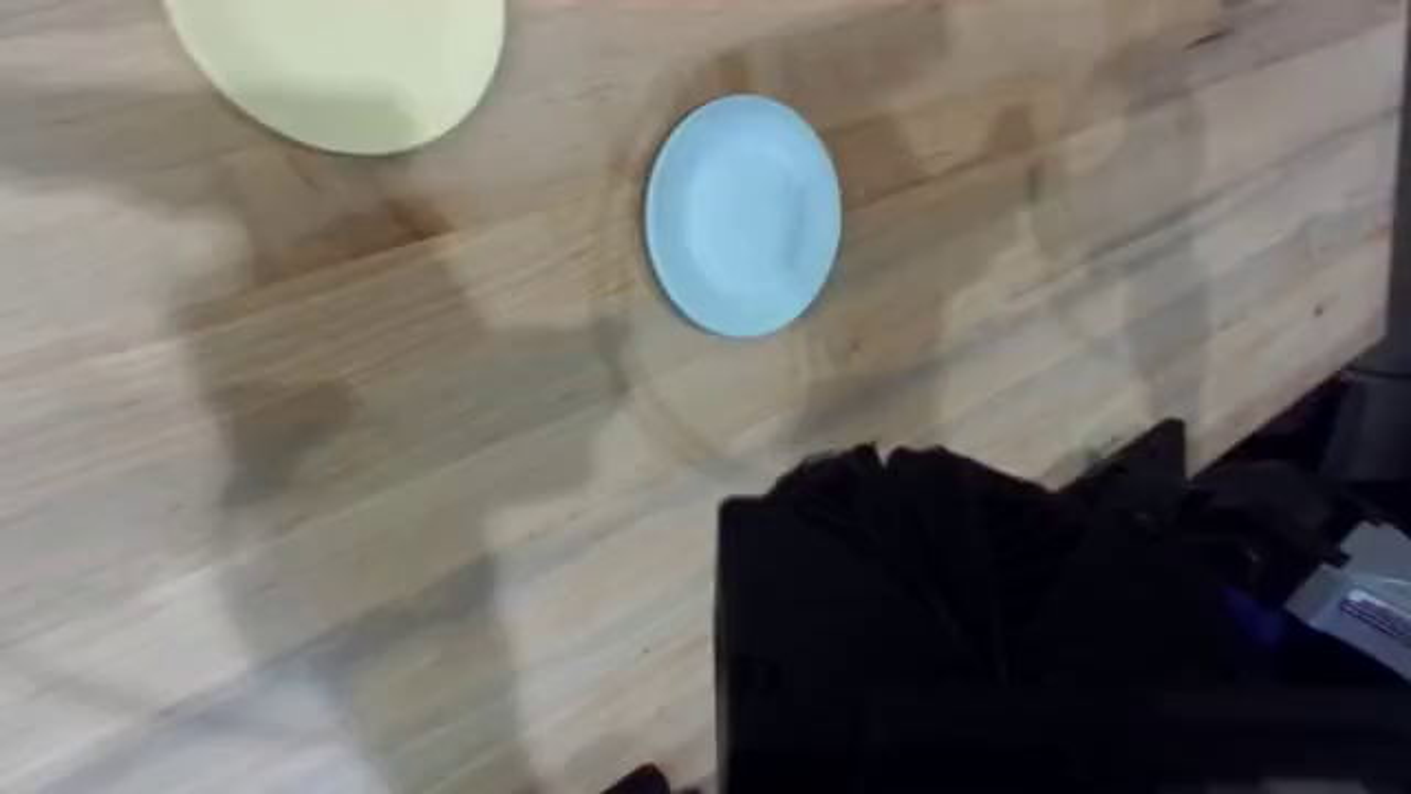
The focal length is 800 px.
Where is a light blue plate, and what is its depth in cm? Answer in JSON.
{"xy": [744, 212], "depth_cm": 39.4}
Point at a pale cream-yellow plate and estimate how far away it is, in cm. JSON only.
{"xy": [334, 65], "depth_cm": 29.2}
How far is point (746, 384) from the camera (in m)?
0.418
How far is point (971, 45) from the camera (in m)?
0.461
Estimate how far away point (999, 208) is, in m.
0.497
